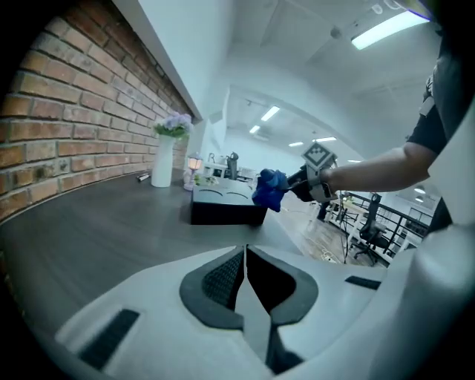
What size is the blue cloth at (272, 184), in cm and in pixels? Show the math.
Physical span ≈ 12.1 cm
Edges: (265, 206), (277, 170)
Apparent span = √((277 - 265)² + (206 - 170)²) = 38 px
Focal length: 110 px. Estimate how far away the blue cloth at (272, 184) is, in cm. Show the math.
Depth = focal length · physical span / apparent span = 110 · 12.1 / 38 = 35.0 cm
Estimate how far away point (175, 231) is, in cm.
23.6
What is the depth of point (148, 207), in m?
0.288
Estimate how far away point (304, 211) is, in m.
3.286
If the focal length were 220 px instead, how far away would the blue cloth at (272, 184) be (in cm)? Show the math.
Depth = focal length · physical span / apparent span = 220 · 12.1 / 38 = 70.1 cm
